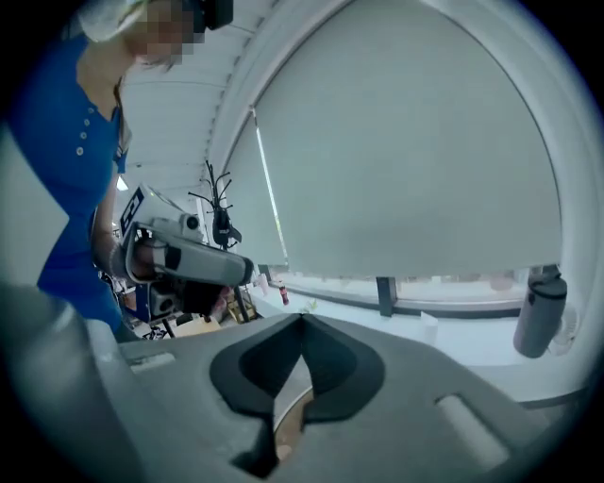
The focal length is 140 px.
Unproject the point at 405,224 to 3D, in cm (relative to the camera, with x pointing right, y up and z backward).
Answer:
(50.1, 7.9, -59.6)

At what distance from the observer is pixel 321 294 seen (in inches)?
50.23

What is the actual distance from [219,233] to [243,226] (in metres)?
1.13

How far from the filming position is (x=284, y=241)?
4.508ft

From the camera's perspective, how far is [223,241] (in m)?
1.07

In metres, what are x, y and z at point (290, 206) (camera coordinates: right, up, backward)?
(-0.097, 0.295, -1.202)

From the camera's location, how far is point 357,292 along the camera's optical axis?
108.0 centimetres

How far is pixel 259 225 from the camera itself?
5.657 feet

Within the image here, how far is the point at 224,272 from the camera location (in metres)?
0.12

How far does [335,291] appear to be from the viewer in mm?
1236

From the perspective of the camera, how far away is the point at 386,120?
1.724 feet

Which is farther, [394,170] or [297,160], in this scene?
[297,160]

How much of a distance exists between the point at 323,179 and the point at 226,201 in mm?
2436

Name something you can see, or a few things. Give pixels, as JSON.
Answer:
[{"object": "grey bottle", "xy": [541, 321]}]

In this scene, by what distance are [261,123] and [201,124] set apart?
1291 mm

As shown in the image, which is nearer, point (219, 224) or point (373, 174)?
point (373, 174)

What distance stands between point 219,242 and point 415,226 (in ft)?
4.25

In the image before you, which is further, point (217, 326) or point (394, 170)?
point (217, 326)
